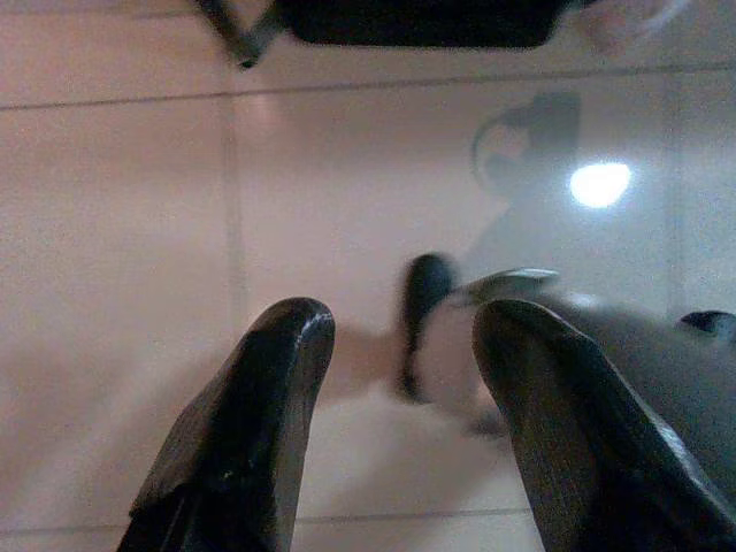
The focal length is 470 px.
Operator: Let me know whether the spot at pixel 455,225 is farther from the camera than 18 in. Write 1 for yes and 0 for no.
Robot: 1
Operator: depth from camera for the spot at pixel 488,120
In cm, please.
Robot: 59.5 cm.
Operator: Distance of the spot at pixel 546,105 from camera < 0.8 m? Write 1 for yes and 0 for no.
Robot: 1
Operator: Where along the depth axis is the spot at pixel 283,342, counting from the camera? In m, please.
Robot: 0.076 m.
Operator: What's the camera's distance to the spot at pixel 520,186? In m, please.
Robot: 0.603 m.
